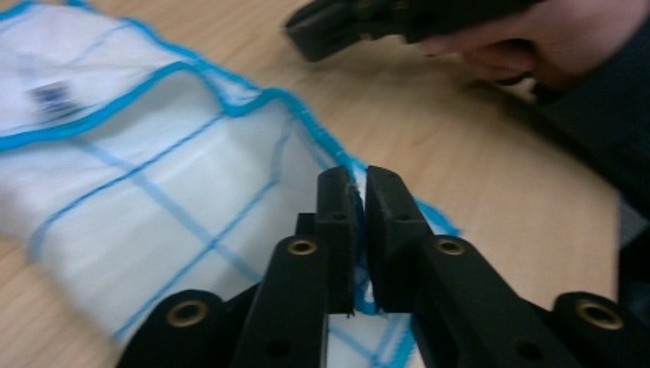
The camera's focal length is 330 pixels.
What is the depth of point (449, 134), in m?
0.21
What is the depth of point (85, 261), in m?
0.12
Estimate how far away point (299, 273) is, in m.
0.06
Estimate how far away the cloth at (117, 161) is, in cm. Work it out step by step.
True size ≈ 12.6 cm
Opposite edges: (27, 251), (215, 66)
Size in pixels = √((215 − 27)² + (251 − 66)²) = 264 px
Distance = focal length × true size ÷ size in pixels = 330 × 12.6 ÷ 264 = 15.8 cm
